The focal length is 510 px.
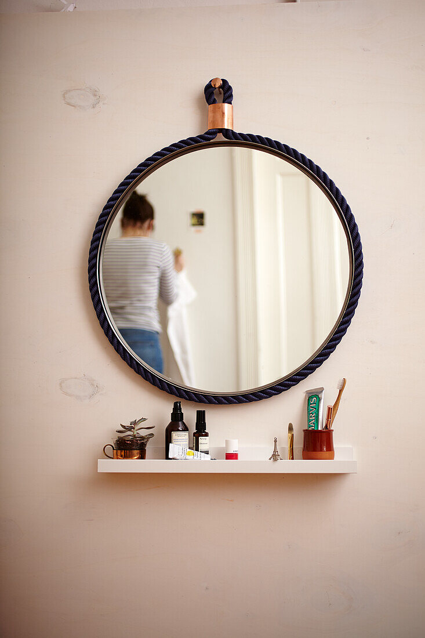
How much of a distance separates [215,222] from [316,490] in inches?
25.9

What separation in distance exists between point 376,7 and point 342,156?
1.25 ft

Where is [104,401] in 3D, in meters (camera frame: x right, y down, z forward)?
(-0.26, 0.19, 1.21)

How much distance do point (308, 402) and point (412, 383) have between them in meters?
0.25

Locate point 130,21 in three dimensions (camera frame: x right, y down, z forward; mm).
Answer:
(-206, -749, 1288)

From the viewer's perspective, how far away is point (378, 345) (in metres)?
1.18

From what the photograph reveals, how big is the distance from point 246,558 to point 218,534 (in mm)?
81

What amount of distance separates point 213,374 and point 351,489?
405 mm

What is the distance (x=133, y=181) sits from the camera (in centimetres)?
122

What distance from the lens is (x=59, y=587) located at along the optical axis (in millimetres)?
1177

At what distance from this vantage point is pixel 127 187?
48.2 inches

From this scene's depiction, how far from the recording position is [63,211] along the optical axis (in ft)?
4.15

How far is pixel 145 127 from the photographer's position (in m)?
1.26

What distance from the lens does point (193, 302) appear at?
1191mm

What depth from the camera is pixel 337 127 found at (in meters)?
1.24

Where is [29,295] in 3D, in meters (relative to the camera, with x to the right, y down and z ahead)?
(-0.45, -0.06, 1.25)

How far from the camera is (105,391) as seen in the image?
1212mm

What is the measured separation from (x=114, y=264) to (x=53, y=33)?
2.06 ft
